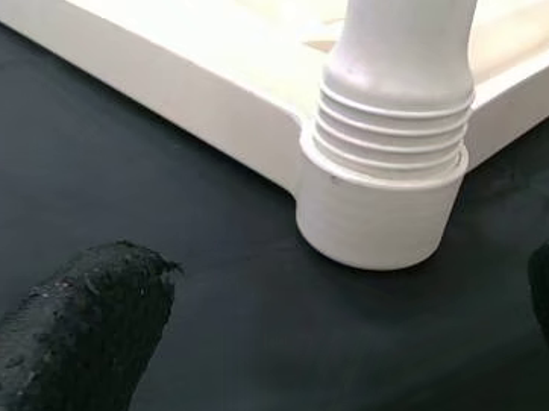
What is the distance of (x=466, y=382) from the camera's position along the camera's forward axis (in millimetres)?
193

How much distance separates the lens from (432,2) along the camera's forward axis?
0.571 ft

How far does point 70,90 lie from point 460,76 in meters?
0.209

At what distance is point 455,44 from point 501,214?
92mm

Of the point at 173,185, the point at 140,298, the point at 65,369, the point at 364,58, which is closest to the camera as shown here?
the point at 65,369

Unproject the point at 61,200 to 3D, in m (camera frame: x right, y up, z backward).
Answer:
(-0.082, 0.002, -0.244)

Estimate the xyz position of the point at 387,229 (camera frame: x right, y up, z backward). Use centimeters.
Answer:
(3.8, -0.8, -21.0)

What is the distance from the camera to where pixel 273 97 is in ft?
0.807

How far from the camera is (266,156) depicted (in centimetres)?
25.5

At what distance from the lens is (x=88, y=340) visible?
0.242 feet

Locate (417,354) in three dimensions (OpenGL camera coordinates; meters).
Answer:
(0.045, -0.047, -0.192)

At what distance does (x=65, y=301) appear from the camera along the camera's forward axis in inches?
2.96

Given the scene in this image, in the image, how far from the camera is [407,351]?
0.630 feet

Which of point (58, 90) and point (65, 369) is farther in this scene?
point (58, 90)

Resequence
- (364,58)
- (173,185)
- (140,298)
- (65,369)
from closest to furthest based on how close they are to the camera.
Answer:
1. (65,369)
2. (140,298)
3. (364,58)
4. (173,185)

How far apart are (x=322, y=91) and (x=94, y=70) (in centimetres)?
16.6

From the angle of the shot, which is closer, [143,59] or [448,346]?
[448,346]

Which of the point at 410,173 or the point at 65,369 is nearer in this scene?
the point at 65,369

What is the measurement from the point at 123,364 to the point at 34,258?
14.6 cm

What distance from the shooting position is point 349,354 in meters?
0.189

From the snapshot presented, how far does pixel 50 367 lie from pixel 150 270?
0.101ft

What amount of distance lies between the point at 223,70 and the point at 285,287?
0.321 ft

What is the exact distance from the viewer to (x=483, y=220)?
0.245 m
